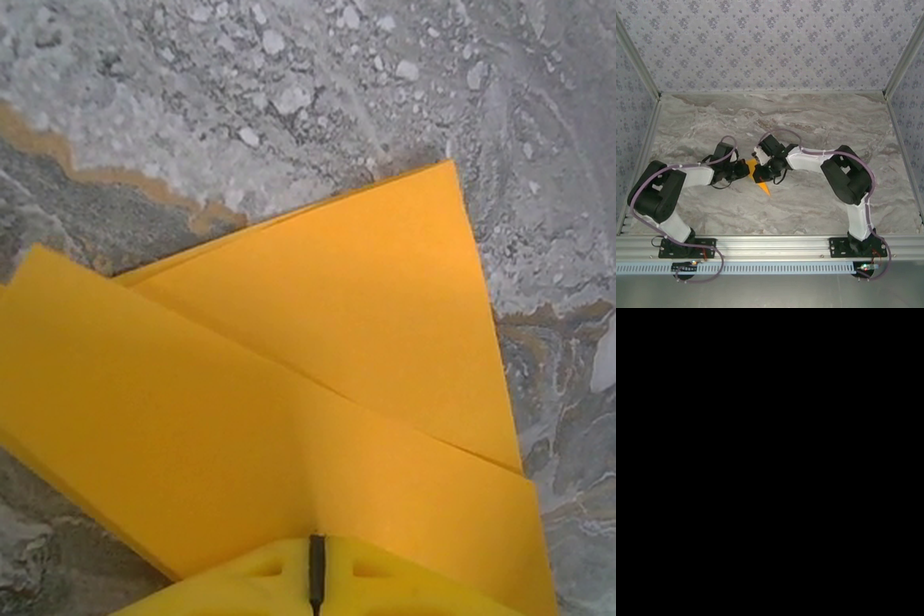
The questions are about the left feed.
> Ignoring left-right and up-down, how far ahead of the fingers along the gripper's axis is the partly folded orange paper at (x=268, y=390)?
Still 0.005 m.
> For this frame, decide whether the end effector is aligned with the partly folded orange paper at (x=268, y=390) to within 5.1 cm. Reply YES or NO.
YES
